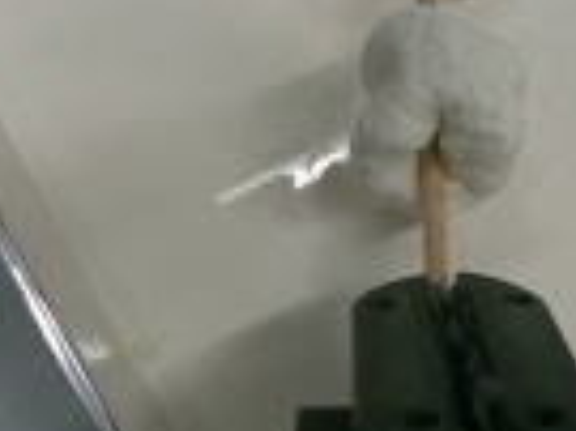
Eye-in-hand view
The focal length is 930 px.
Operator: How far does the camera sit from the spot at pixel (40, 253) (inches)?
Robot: 4.6 in or so.
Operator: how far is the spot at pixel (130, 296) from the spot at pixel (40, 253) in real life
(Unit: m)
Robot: About 0.012 m apart.
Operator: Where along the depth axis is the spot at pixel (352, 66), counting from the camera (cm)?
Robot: I'd say 13.8 cm.
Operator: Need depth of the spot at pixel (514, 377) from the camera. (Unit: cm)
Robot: Close to 7.9 cm.
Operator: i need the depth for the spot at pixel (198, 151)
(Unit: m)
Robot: Approximately 0.128 m.
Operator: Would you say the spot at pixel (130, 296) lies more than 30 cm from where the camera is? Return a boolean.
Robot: false
